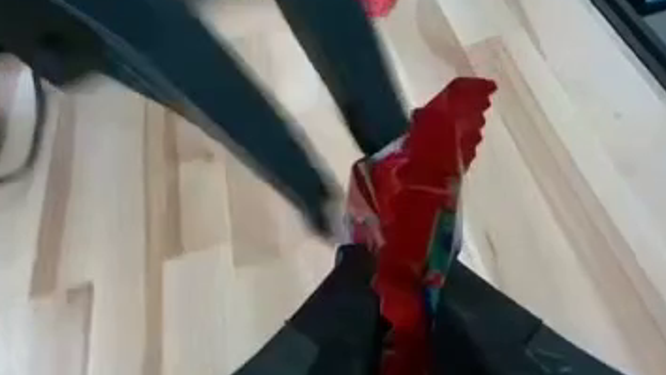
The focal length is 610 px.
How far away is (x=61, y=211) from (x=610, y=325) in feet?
1.112

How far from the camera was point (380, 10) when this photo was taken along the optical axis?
1.497 ft

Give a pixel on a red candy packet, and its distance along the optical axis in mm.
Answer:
(418,206), 90 mm

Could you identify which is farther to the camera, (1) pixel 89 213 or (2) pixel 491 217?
(1) pixel 89 213

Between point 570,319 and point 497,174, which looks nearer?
point 570,319

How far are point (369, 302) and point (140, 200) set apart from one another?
1.128 ft

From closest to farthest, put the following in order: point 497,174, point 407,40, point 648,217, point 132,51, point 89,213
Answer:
point 132,51 < point 648,217 < point 497,174 < point 89,213 < point 407,40

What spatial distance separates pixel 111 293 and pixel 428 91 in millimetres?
233

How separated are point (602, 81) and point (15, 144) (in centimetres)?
42.1

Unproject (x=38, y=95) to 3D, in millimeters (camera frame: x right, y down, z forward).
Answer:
(-240, -76, 496)

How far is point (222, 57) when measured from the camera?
0.325 ft

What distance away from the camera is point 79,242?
39.0 centimetres

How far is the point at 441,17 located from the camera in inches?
17.51

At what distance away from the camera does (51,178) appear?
432 millimetres

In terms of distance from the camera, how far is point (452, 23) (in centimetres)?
43.9

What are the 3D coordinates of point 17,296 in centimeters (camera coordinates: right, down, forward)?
(-19.1, 6.6, 37.3)

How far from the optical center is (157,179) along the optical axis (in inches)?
16.05

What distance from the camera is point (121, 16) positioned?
0.319 ft
